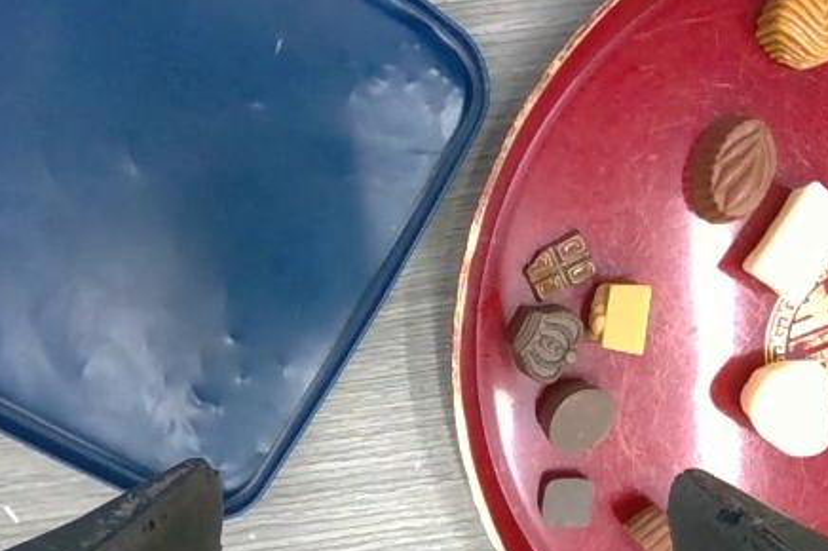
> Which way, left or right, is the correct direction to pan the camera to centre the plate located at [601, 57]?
Right.
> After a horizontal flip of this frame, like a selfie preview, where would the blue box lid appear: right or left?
Right.
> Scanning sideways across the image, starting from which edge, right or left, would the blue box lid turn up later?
Right.
